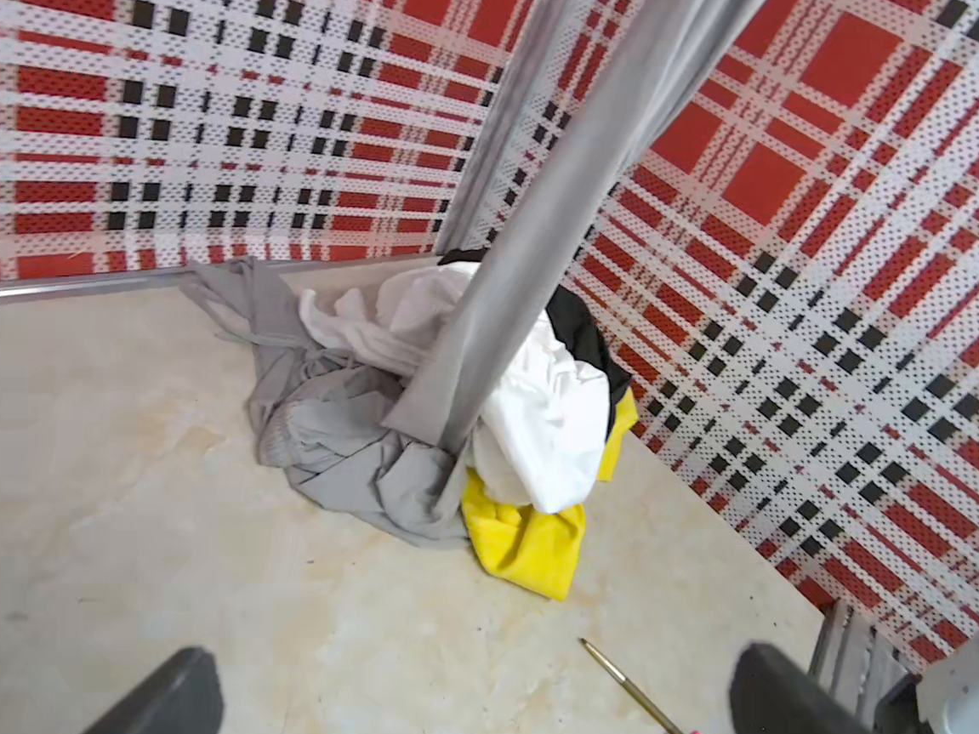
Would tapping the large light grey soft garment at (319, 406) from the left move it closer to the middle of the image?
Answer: yes
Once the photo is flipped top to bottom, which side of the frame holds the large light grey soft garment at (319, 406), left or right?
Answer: left
